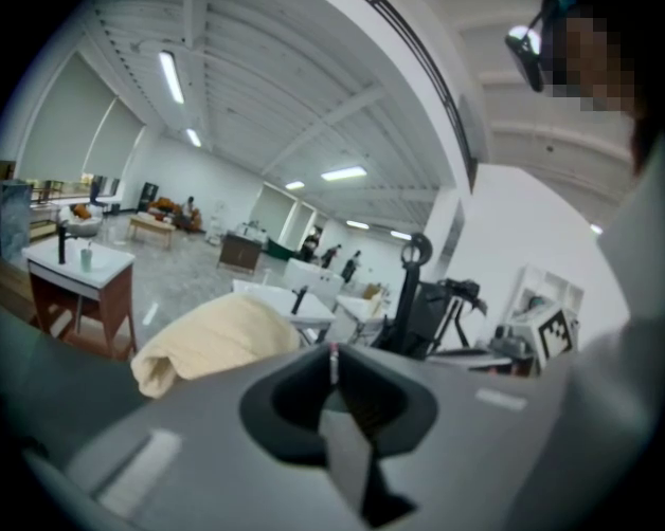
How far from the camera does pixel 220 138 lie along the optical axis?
2886 millimetres

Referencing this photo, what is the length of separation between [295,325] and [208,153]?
17.988 ft

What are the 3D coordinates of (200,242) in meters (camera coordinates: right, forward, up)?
(-3.434, 3.446, 0.597)

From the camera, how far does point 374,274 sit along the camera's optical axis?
518.5cm

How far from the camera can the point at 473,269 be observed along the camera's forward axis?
2.000m

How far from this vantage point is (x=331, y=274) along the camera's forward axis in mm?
4039

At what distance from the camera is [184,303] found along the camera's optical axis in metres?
1.422

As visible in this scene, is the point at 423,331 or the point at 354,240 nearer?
the point at 423,331

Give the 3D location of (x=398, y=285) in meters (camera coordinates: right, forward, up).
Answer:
(2.078, 4.780, -0.616)

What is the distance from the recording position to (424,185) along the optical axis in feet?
7.812

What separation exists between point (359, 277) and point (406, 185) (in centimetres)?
341.9

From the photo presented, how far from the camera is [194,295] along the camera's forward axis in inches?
64.55

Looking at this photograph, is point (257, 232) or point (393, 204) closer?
point (393, 204)

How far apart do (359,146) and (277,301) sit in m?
2.524

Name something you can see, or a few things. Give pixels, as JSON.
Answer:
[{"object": "cream clothing roll", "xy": [216, 340]}]

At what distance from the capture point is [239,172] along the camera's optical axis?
4.029 m

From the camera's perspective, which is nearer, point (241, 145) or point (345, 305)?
point (345, 305)

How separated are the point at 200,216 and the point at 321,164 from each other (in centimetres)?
379.0
